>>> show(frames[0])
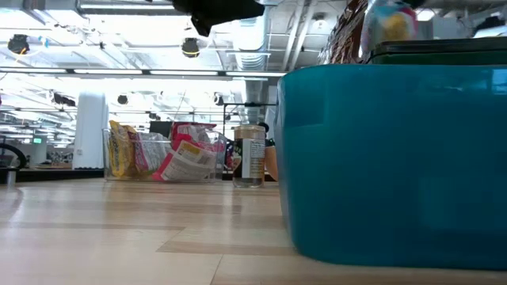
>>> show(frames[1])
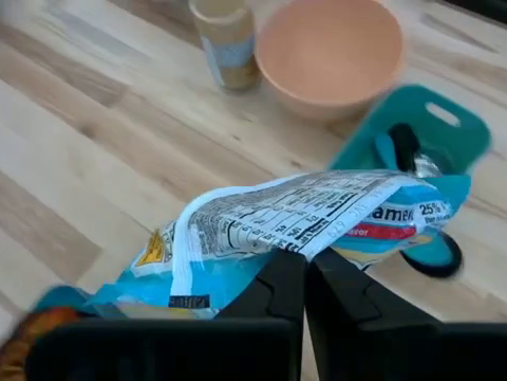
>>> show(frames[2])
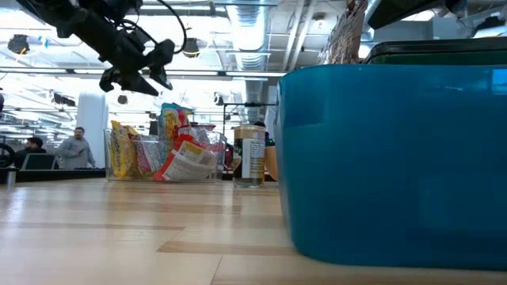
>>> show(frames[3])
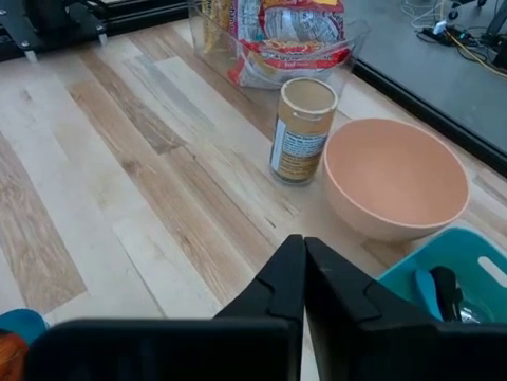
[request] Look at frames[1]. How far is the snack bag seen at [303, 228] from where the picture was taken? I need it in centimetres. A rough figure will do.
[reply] Estimated at 10 centimetres.
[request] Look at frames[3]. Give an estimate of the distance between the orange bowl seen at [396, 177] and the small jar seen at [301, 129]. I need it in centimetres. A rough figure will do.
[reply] Around 14 centimetres.
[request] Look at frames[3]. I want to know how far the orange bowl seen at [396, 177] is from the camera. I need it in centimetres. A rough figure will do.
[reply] Around 40 centimetres.
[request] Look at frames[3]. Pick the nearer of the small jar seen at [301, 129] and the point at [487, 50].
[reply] The small jar seen at [301, 129], it seems.
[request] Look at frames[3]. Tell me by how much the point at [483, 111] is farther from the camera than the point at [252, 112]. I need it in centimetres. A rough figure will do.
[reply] The gap is 154 centimetres.
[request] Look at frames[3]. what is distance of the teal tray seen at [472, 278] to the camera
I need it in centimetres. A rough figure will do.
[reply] Estimated at 32 centimetres.
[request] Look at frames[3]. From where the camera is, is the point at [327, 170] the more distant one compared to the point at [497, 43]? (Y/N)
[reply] N
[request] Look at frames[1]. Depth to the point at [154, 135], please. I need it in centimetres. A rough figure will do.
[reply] About 41 centimetres from the camera.
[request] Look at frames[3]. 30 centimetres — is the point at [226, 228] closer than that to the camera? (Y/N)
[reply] N
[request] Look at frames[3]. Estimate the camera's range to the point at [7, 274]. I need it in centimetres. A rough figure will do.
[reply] The camera is 32 centimetres from the point at [7, 274].
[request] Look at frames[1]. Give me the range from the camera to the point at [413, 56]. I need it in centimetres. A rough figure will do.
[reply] 41 centimetres.
